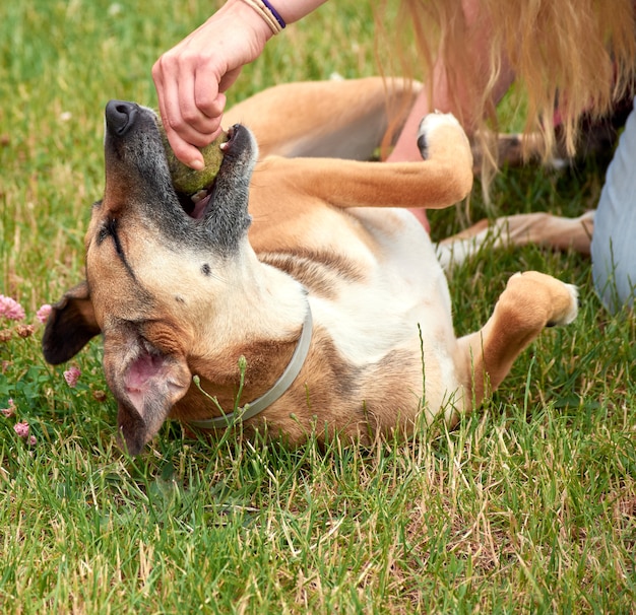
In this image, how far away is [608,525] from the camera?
248 cm

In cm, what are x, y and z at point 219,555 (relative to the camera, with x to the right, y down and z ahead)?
(-26, 66, 241)

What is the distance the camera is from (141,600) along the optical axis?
7.61 feet

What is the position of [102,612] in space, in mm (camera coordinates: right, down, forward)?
(-539, 762, 2258)

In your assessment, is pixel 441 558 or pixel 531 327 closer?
pixel 441 558

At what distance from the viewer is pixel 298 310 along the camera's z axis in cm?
286

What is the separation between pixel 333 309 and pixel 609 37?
1.53 m

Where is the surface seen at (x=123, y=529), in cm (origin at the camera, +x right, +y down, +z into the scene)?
(-56, 64, 259)

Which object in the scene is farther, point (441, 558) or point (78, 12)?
point (78, 12)

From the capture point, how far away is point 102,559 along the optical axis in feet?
7.98

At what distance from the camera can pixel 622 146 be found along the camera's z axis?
3.64 meters

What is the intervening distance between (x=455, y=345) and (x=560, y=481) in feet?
2.24

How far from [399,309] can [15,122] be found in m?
2.96

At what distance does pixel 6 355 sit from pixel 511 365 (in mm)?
1851

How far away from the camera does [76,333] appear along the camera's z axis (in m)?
3.06

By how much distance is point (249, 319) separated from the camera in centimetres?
275

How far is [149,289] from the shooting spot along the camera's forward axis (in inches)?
105

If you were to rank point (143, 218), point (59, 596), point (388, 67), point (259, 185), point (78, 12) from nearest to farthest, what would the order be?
1. point (59, 596)
2. point (143, 218)
3. point (259, 185)
4. point (388, 67)
5. point (78, 12)

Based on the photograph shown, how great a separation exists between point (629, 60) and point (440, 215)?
1121 mm

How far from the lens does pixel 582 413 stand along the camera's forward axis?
2938mm

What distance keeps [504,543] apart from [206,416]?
97 centimetres

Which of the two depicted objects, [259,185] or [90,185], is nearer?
[259,185]

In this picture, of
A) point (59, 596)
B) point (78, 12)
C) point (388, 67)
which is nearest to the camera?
point (59, 596)
